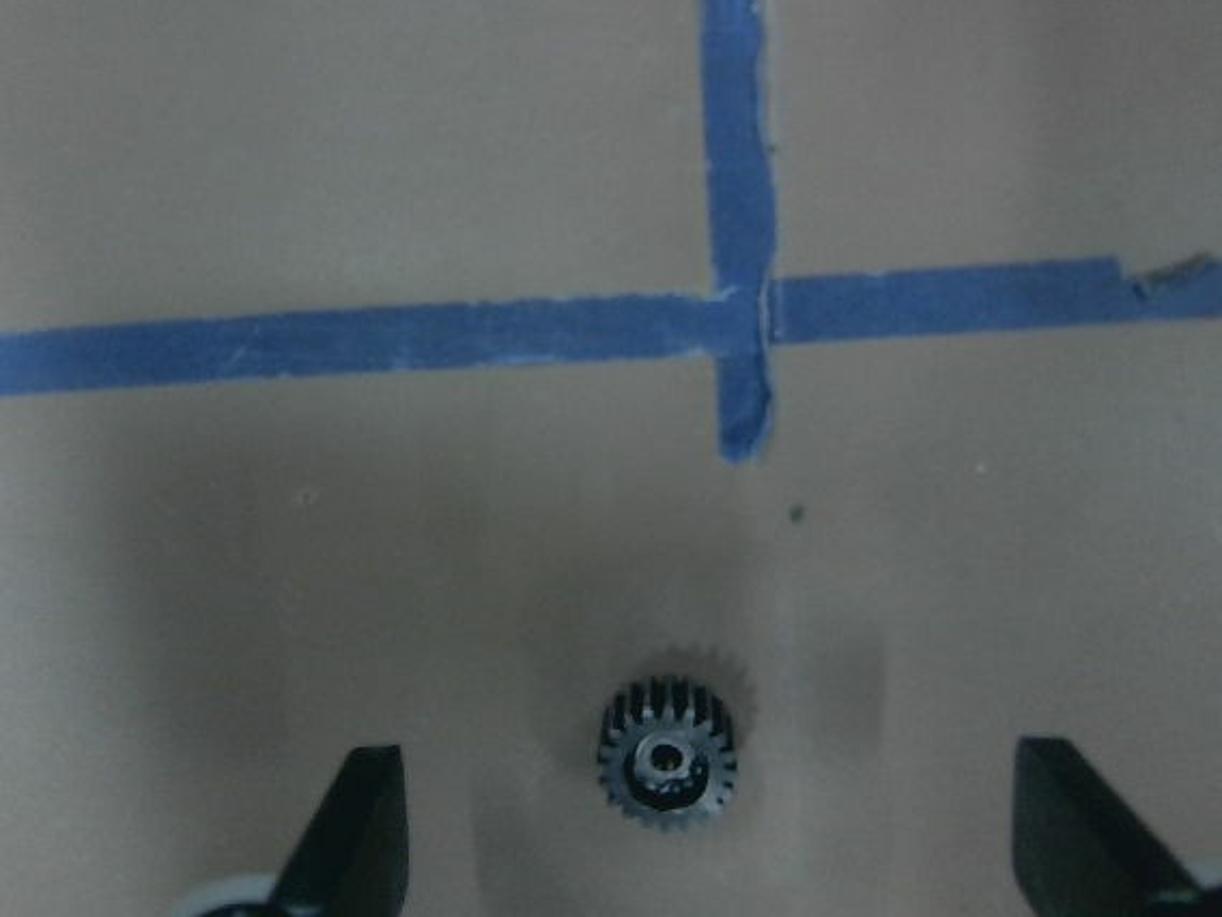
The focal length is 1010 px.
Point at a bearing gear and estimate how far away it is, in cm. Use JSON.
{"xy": [665, 756], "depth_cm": 17.8}
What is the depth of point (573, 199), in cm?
15.5
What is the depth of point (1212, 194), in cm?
15.6
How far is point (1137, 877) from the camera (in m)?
0.105
